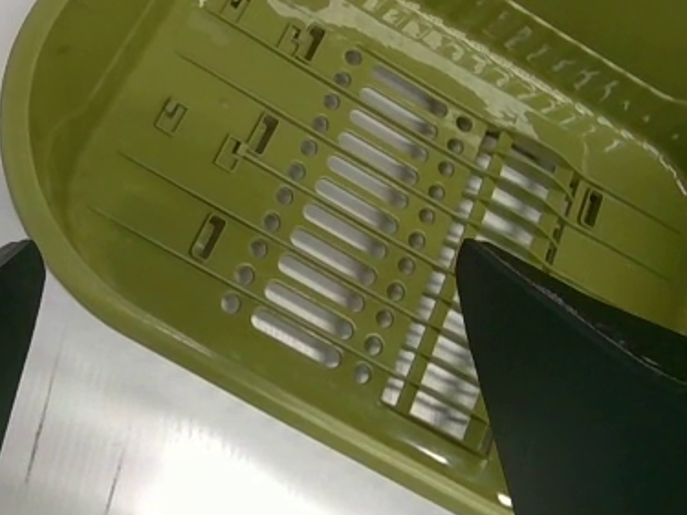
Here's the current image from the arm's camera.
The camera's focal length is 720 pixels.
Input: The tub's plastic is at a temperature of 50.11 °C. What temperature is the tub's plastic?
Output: The tub's plastic is at 50.11 °C.
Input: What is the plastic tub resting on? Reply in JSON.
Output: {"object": "plastic tub", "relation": "on", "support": "shiny pale surface"}
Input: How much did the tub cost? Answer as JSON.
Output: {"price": null, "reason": "can't tell from the photo"}
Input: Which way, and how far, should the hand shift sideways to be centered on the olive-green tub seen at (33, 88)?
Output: 6.7 centimeters to the left.
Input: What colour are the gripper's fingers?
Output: Black
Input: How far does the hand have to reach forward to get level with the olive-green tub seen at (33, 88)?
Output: Approximately 7.9 centimeters.
